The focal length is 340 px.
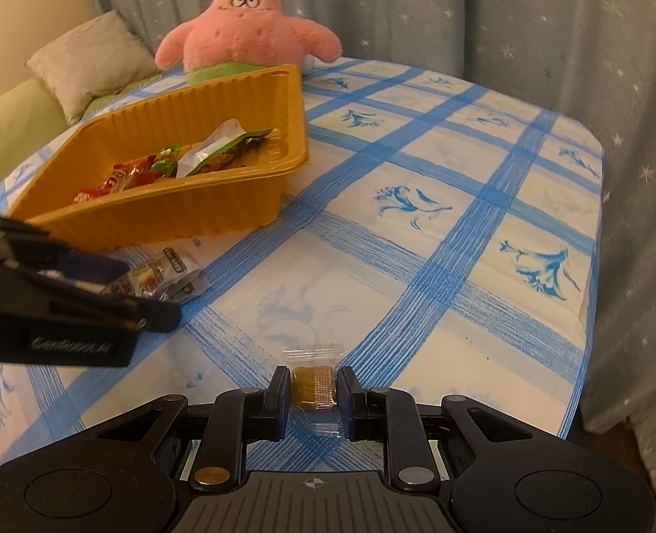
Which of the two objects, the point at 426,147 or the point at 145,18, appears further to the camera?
the point at 145,18

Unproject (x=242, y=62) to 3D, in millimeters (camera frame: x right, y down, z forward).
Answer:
(-102, -255, 371)

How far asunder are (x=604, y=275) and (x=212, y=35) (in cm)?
84.4

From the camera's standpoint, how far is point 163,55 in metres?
0.39

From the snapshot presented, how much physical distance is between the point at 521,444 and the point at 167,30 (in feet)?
4.61

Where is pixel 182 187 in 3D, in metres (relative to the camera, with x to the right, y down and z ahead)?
(-0.085, -0.048, 0.190)

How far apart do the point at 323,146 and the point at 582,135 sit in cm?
38.2

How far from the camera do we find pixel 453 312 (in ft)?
0.64

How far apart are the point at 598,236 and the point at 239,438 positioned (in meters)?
0.31

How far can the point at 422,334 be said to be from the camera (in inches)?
7.33

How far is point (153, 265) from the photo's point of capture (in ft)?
0.68

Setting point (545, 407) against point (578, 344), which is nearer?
point (545, 407)

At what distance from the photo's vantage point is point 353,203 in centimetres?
26.6

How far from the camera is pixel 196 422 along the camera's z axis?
8.1cm

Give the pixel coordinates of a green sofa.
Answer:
(8,137)

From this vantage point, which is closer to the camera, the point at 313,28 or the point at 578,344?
the point at 578,344

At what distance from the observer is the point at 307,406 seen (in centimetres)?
13.9

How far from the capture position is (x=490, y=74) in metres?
0.53
